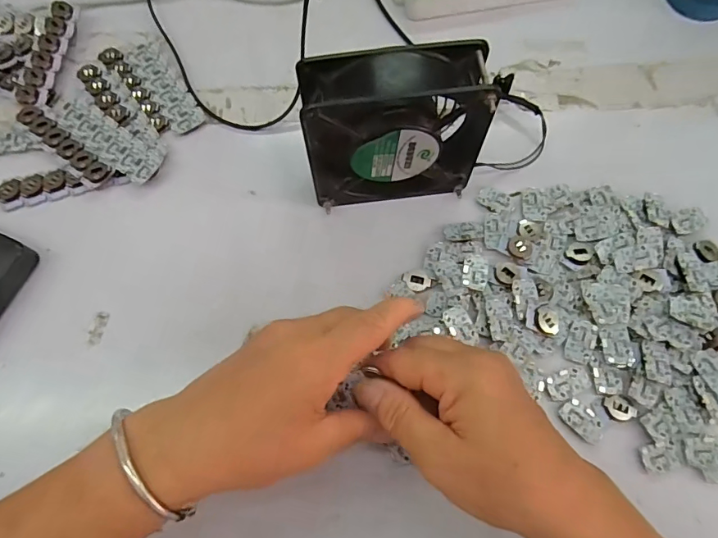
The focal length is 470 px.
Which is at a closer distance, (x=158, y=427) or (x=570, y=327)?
(x=158, y=427)

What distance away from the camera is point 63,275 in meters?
0.361

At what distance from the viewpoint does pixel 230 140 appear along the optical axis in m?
0.398

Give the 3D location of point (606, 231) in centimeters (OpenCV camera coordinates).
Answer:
(18.6, -2.8, 35.2)

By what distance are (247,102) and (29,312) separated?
243mm

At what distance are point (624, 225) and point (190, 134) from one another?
35.8 centimetres

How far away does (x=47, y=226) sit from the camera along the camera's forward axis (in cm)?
37.8

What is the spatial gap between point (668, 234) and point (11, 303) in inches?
19.63

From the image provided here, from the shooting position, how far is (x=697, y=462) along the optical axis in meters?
0.301

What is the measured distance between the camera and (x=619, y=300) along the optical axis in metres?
0.330

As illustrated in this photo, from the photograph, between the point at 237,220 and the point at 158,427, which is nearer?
the point at 158,427

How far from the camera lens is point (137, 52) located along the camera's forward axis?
0.433m

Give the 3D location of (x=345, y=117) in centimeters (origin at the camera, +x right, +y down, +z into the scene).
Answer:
(-0.9, -9.8, 30.4)

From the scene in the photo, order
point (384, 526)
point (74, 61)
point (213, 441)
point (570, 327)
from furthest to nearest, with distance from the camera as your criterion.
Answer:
point (74, 61), point (570, 327), point (384, 526), point (213, 441)

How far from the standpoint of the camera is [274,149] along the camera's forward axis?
1.299ft

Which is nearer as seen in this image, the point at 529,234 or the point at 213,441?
the point at 213,441

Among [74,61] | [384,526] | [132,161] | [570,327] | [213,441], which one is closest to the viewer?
[213,441]

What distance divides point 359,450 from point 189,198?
238 millimetres

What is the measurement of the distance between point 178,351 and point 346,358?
18.6cm

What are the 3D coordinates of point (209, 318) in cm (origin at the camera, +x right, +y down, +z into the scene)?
(-11.7, 3.9, 36.7)

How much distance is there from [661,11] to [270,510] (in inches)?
21.24

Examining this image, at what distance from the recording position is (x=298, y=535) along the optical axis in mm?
303

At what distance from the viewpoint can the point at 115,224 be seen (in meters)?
0.376
